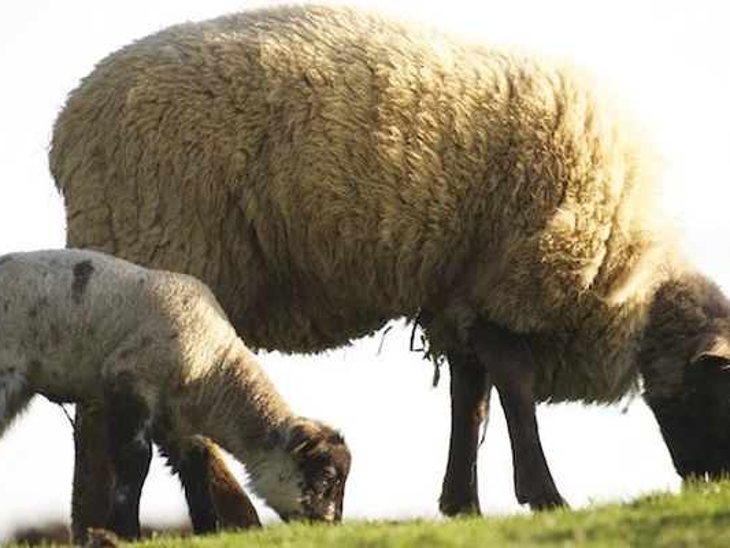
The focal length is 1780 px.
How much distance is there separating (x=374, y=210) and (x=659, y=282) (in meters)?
2.46

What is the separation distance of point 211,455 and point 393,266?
195 centimetres

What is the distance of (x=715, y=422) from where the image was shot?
13702 mm

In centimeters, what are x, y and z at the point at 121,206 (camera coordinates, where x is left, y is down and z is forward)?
(180, -50, 1314)

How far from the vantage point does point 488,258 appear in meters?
13.4

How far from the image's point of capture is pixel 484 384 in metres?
14.7

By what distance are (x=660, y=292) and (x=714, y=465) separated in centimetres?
141

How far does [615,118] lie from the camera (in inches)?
544

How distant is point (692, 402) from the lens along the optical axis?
45.1 ft

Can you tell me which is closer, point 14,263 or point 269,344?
point 14,263

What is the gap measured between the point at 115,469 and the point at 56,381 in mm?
730

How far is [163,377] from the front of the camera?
11.4m

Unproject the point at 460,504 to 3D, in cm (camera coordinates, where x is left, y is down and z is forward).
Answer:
(-77, 185, 1422)

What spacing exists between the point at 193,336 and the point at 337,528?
1.75 meters

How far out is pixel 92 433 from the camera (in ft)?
41.4

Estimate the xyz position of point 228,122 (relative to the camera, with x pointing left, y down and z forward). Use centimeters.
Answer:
(102, -113, 1321)

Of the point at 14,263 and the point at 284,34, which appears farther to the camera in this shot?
the point at 284,34

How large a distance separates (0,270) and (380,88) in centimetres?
338

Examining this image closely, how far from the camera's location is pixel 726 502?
10.2 m

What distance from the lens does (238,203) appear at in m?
13.2
